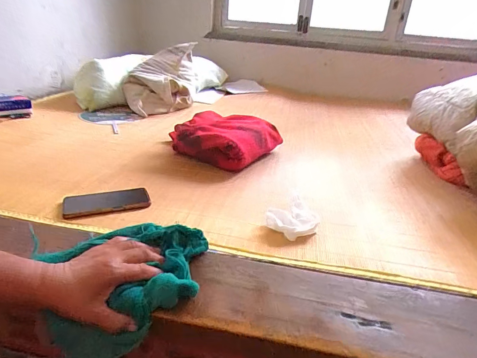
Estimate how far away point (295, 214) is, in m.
0.59
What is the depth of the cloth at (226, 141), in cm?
95.1
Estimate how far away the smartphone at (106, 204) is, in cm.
65.5
